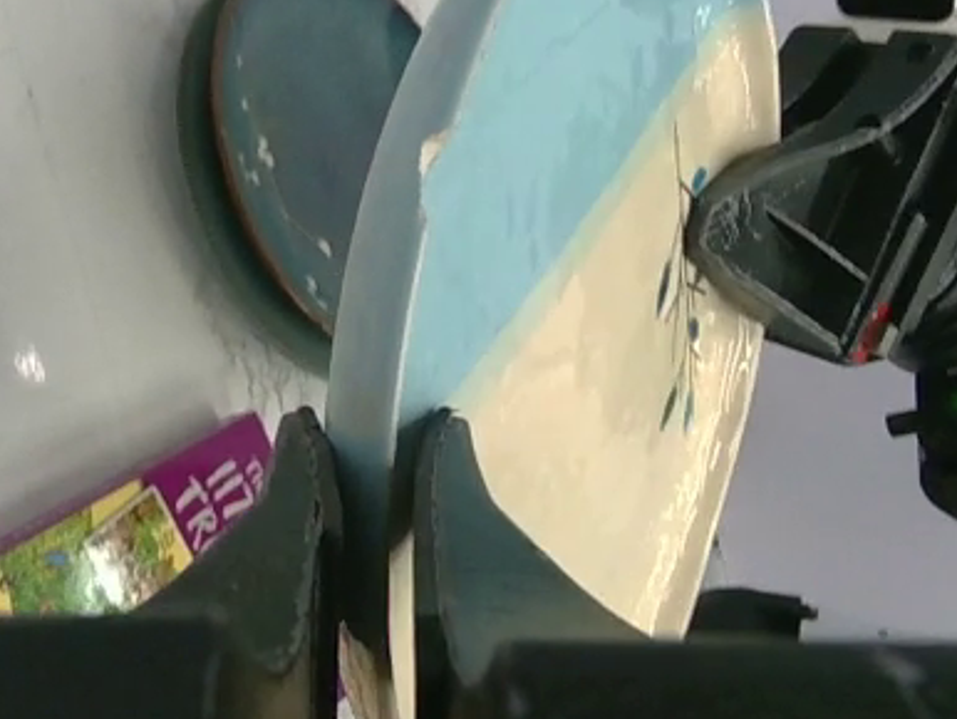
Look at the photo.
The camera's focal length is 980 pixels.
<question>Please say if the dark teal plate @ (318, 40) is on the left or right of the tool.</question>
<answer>Left, I think.</answer>
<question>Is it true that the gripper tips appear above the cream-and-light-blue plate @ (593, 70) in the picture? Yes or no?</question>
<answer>No.</answer>
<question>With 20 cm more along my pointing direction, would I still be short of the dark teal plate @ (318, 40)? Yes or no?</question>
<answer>Yes.</answer>
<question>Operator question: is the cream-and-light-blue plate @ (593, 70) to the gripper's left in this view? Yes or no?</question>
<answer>No.</answer>
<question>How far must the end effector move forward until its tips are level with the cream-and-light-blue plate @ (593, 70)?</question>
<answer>I'd say 3.0 in.</answer>
